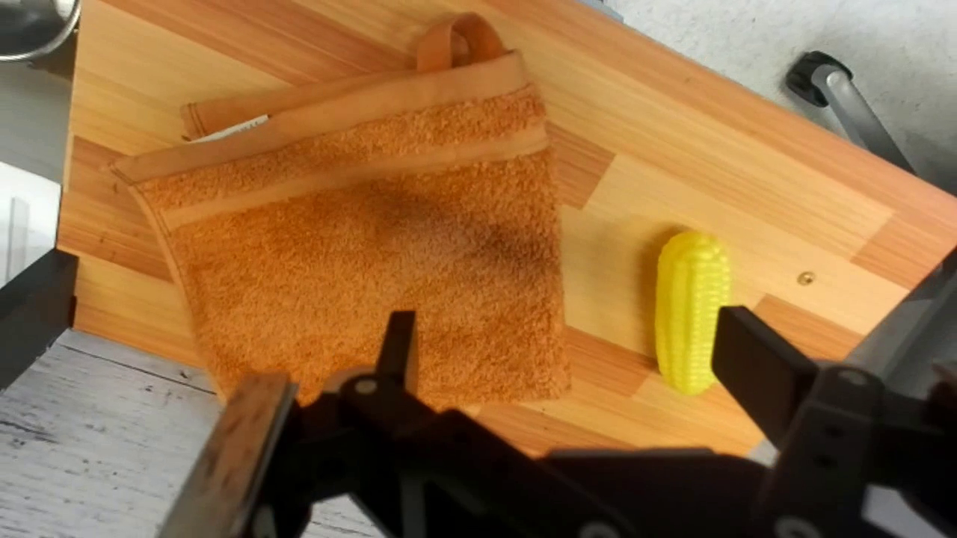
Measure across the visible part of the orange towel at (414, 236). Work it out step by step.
Actual span: about 18.0 cm
Edge pixels: (189, 314), (554, 188)
Span in the image = sqrt((554 - 189)^2 + (314 - 188)^2) = 386 px
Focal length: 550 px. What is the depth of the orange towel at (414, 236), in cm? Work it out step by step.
Distance = focal length * actual span / span in the image = 550 * 18.0 / 386 = 25.6 cm
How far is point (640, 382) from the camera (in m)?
0.317
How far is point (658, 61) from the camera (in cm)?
22.9
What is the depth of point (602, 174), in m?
0.255
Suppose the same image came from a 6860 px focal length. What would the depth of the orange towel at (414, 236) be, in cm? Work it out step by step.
Distance = focal length * actual span / span in the image = 6860 * 18.0 / 386 = 319.9 cm
